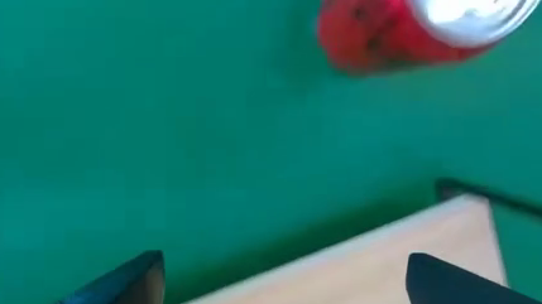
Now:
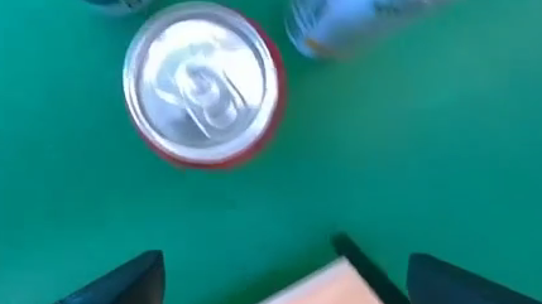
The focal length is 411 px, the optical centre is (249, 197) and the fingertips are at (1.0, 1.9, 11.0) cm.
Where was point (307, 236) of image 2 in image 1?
[411, 177]
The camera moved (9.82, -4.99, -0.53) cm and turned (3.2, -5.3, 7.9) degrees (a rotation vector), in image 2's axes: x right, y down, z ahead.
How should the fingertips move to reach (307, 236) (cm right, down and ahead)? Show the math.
In image 1: (411, 177)
Lens distortion: small
With the camera's turn undone = (411, 177) rotated by (-3.2, 5.3, -7.9) degrees = (453, 174)
Parallax in x = 453 - 307 = 146 px
Pixels from centre = 453 - 249 = 204 px
Depth = (focal length * move right - pixels from centre * move ahead) / parallax = (411 * 9.82 - 204 * (-0.53)) / 146 = (4036.02 - (-108.12)) / 146 = 4144.14 / 146 = 28.4 cm
Right of the camera = (x - centre x) * depth / focal length = (307 - 249) * 28.4 / 411 = 4.0 cm
Down from the camera = (y - centre y) * depth / focal length = (236 - 197) * 28.4 / 411 = 2.7 cm
From the fingertips = (right, down, depth) - fingertips = (4.0, 2.7, 28.4) - (1.0, 1.9, 11.0) = (3.0, 0.8, 17.4) cm
Would the fingertips close on that exact spot? no
